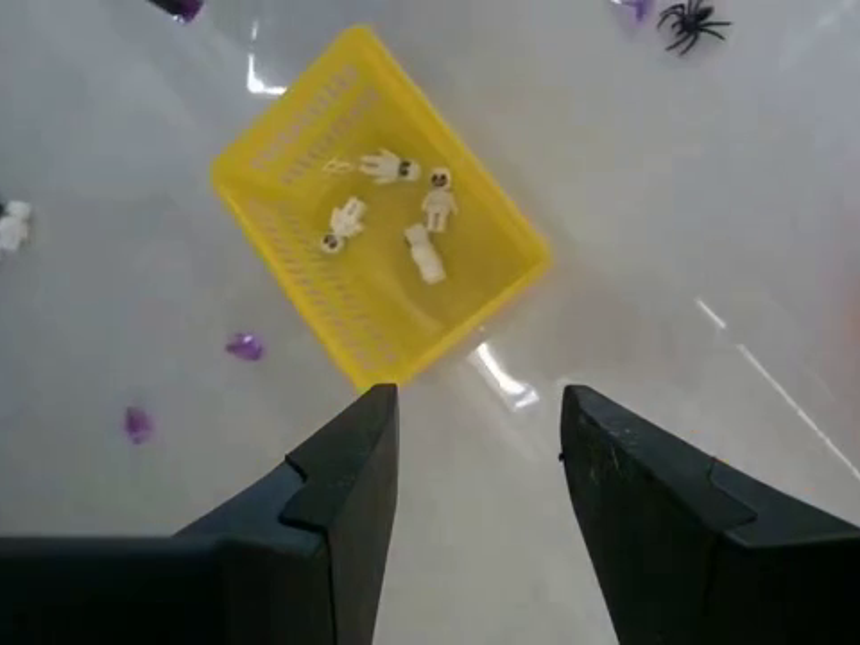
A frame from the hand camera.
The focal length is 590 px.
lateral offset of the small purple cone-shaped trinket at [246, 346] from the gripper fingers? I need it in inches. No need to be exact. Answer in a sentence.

Relative to the jaws, the side-to-side position of the small purple cone-shaped trinket at [246, 346] is 5 in left.

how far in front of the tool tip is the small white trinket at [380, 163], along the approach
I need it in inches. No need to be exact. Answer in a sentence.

Looking down the gripper's axis, the fingertips are behind the small white trinket at [380, 163] by 9 in.

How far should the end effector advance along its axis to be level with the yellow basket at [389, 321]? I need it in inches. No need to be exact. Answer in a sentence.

The forward offset of the yellow basket at [389, 321] from the gripper's fingertips along the approach axis is 8 in.

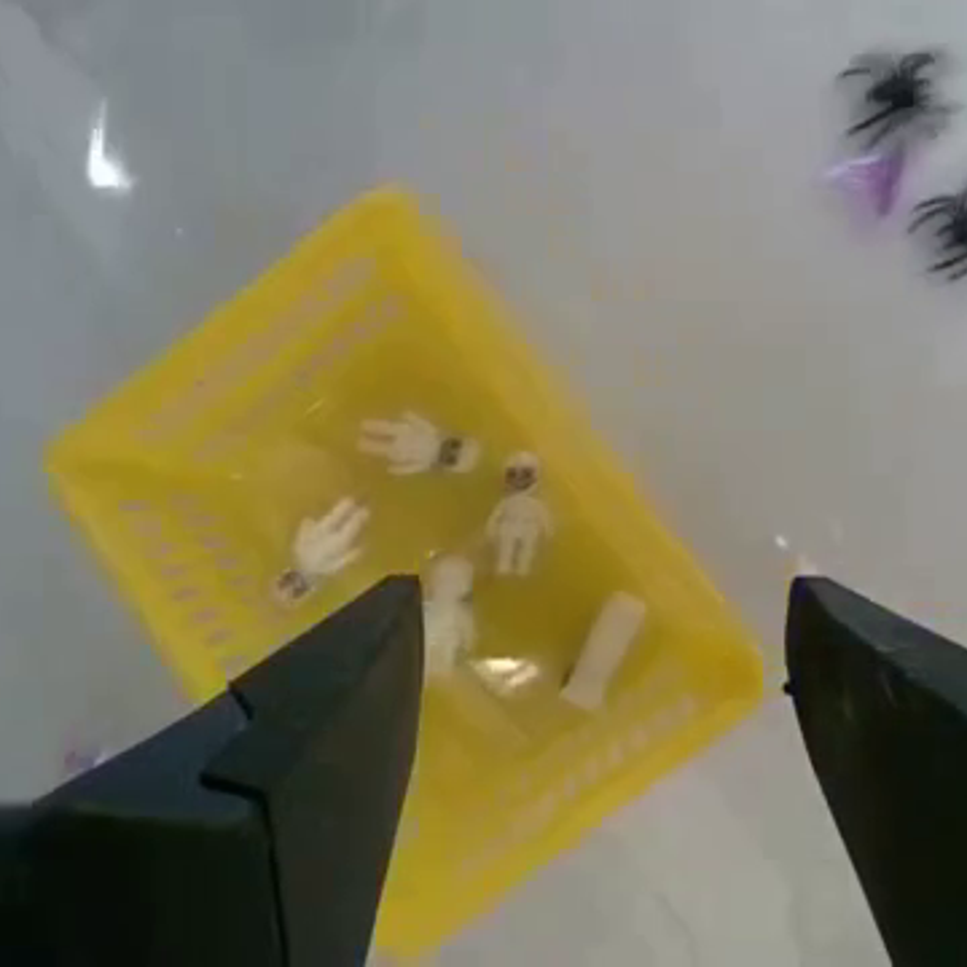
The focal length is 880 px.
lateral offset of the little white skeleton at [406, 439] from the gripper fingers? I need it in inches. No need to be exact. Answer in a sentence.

Relative to the jaws, the side-to-side position of the little white skeleton at [406, 439] is 2 in left.

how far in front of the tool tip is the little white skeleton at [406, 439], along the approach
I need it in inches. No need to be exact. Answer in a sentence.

Looking down the gripper's axis, the fingertips are behind the little white skeleton at [406, 439] by 6 in.

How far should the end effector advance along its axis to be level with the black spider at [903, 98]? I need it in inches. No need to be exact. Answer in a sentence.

The forward offset of the black spider at [903, 98] from the gripper's fingertips along the approach axis is 7 in.

